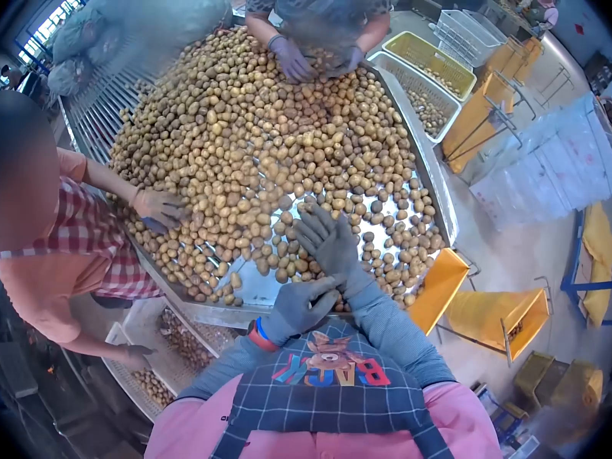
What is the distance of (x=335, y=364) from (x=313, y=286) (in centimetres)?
12.5

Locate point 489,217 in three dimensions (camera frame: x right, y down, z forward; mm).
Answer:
(1457, -77, 1452)

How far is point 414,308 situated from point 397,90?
2.923 feet

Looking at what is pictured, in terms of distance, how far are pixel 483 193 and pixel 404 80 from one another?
103.5cm

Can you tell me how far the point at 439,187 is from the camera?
600 millimetres

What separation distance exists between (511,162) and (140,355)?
203.7 centimetres

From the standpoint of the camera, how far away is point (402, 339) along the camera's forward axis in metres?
0.354

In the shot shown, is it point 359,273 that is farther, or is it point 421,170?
point 421,170

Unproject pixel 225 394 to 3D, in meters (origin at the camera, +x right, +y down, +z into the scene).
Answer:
(-0.100, 0.208, 0.229)

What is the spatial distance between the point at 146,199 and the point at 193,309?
330 millimetres

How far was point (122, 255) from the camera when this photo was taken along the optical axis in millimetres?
510

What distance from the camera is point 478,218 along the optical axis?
150.3 cm

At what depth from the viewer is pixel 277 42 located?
20.88 inches

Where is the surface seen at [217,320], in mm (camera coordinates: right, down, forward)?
(-232, 244, 561)

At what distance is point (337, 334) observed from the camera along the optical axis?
0.398 meters

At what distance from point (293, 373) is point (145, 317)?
99.2 cm

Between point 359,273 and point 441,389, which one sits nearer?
point 441,389

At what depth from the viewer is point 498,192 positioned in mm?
1267

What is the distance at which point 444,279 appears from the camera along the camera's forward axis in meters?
0.959

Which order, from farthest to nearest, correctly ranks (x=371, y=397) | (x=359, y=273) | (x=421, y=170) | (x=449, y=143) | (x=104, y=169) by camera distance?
(x=449, y=143) > (x=421, y=170) > (x=104, y=169) > (x=359, y=273) > (x=371, y=397)

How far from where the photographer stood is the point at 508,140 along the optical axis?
4.317ft

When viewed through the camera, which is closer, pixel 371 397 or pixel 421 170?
pixel 371 397

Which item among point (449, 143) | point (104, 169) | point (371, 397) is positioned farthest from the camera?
point (449, 143)
